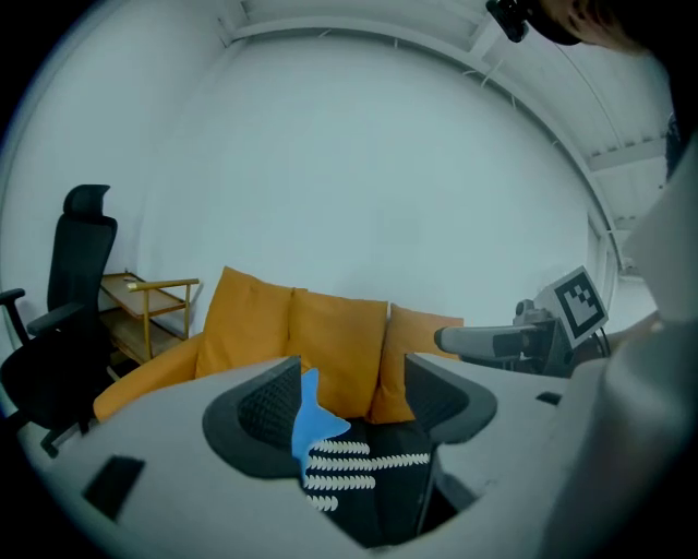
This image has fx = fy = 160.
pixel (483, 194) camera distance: 71.4cm
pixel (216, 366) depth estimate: 47.4cm
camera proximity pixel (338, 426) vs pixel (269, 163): pixel (338, 426)
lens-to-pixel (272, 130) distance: 61.7cm
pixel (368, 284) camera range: 71.5cm
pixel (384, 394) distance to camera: 55.0cm
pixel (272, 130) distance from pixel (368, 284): 90.8cm
